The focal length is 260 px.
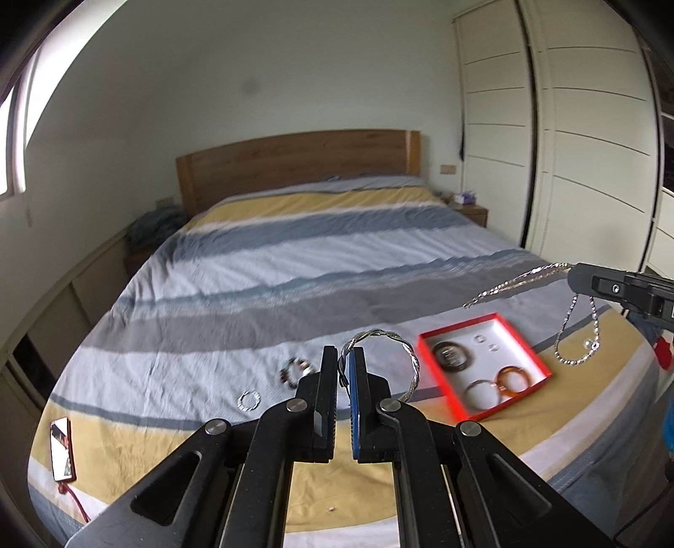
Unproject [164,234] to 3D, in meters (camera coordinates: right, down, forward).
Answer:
(-1.226, -0.363, 1.459)

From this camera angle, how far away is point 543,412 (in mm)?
315

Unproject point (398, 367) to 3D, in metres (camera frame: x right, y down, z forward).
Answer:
(0.103, 0.149, 0.458)

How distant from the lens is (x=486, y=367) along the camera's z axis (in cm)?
43.6

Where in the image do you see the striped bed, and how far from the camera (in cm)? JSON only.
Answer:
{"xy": [295, 270], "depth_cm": 81.2}

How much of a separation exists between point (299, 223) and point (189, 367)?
0.929m

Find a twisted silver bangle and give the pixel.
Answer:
(407,358)

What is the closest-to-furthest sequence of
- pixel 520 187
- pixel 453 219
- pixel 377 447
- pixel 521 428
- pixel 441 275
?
1. pixel 377 447
2. pixel 521 428
3. pixel 441 275
4. pixel 453 219
5. pixel 520 187

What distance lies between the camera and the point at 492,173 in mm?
1671

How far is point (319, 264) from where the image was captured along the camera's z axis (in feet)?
2.742

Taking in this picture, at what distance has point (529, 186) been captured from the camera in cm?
133.4

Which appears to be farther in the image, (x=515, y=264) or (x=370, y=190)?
(x=370, y=190)

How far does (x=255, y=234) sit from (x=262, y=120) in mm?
1018

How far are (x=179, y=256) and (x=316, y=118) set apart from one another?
134.4cm

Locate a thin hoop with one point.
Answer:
[477,390]

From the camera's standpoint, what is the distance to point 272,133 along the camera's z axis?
62.08 inches

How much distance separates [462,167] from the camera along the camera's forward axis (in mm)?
2005

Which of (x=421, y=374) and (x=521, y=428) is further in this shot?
(x=421, y=374)

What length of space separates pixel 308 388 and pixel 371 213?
1311 mm

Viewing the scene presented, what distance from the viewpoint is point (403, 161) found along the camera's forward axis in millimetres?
1823
